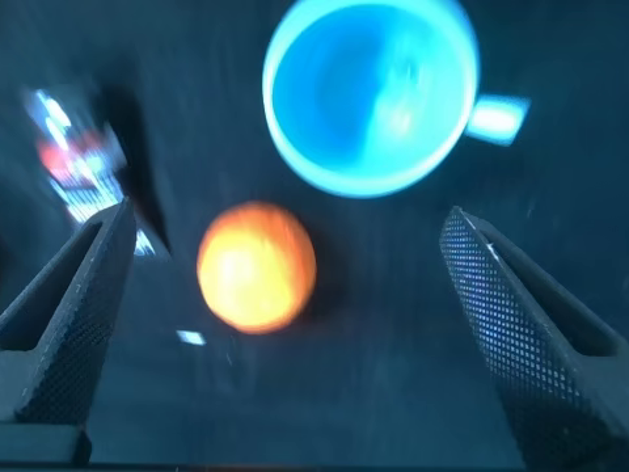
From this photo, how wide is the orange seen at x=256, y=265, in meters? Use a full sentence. The breadth of the orange seen at x=256, y=265 is about 0.068 m.
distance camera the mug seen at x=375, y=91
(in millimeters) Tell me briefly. The mug seen at x=375, y=91 sits 246 mm from the camera.
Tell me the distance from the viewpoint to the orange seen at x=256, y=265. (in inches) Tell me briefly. The orange seen at x=256, y=265 sits 9.1 in from the camera.
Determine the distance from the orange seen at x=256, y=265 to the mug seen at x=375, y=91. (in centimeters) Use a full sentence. The estimated distance from the mug seen at x=375, y=91 to the orange seen at x=256, y=265 is 12.2 cm.
